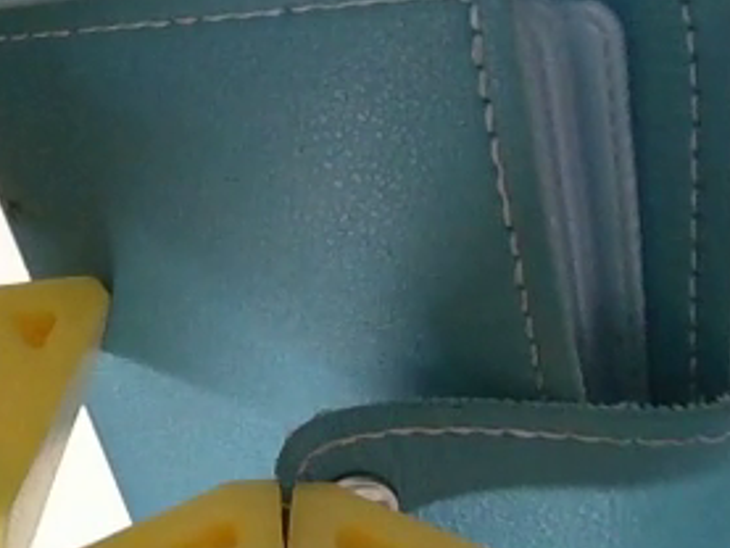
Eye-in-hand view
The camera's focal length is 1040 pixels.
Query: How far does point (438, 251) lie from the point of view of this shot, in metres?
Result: 0.092 m.
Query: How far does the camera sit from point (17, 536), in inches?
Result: 3.6 in.
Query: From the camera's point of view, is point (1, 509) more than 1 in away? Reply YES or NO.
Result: YES.
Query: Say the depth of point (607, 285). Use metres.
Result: 0.095 m.
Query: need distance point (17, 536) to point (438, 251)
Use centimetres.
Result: 4.5 cm.
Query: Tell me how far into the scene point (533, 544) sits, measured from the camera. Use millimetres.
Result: 101 mm.
